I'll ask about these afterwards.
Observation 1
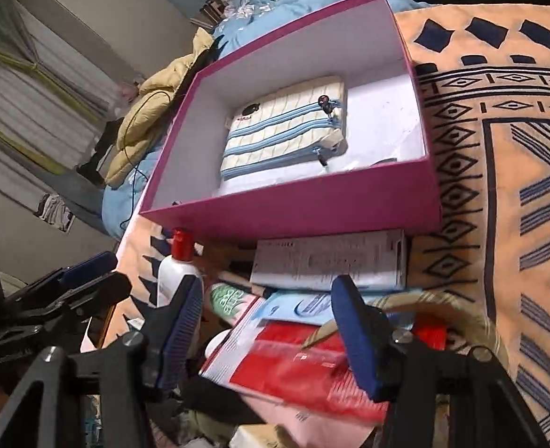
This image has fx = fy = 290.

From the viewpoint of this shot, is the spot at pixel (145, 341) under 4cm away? No
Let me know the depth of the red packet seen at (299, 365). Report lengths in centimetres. Roughly 18.6cm
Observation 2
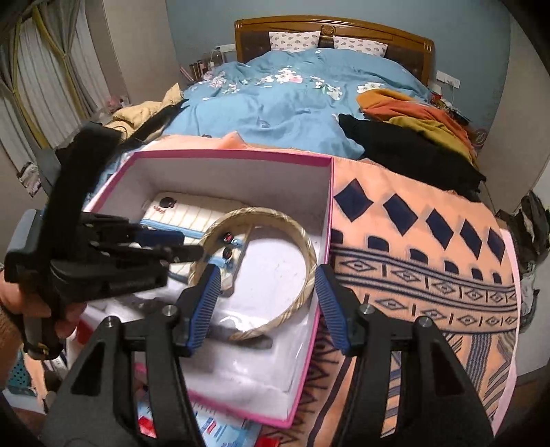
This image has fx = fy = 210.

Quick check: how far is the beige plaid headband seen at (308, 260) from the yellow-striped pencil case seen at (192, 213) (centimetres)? Roughly 17.9cm
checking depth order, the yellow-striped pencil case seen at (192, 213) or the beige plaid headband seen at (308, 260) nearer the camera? The beige plaid headband
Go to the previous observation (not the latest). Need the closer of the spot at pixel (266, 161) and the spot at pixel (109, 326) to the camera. The spot at pixel (266, 161)
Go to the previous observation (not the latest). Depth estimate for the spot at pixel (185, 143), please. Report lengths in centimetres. Roughly 36.1cm
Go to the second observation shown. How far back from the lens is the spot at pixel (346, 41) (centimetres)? Roughly 112.4cm
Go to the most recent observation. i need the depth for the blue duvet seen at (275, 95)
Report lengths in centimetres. Roughly 74.5cm
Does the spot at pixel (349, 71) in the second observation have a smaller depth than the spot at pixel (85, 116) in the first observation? Yes
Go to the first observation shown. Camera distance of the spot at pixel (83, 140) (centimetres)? Roughly 207.6cm
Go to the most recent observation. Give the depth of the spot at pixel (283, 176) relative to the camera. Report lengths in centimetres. Roughly 24.7cm
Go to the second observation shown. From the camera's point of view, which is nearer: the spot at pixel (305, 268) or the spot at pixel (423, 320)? The spot at pixel (423, 320)
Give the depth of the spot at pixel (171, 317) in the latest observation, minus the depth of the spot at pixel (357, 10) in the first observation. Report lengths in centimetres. -18.3cm
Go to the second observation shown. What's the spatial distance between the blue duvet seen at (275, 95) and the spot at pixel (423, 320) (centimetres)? Roughly 85.6cm
